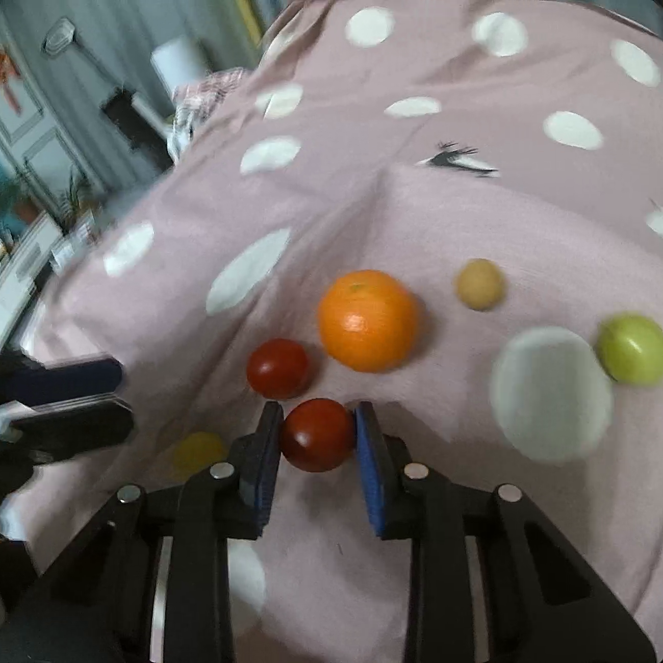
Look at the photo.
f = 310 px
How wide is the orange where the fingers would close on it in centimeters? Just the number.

4.6

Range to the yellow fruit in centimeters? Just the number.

13.1

